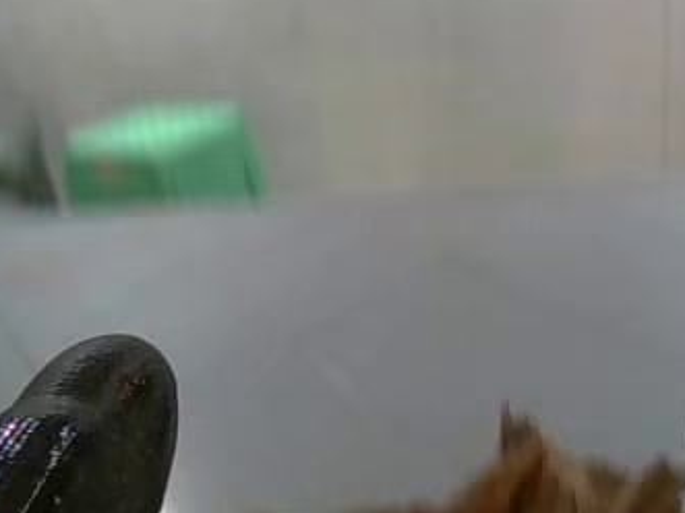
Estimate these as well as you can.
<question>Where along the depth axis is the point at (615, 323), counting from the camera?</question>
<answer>The point at (615, 323) sits about 394 mm away.</answer>
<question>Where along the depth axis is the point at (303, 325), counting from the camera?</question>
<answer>The point at (303, 325) sits about 435 mm away.</answer>
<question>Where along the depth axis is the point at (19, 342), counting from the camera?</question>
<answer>The point at (19, 342) sits about 465 mm away.</answer>
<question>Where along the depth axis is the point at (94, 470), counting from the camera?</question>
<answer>The point at (94, 470) sits about 74 mm away.</answer>
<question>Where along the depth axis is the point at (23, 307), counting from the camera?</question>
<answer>The point at (23, 307) sits about 516 mm away.</answer>
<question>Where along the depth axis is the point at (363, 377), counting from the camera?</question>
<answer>The point at (363, 377) sits about 379 mm away.</answer>
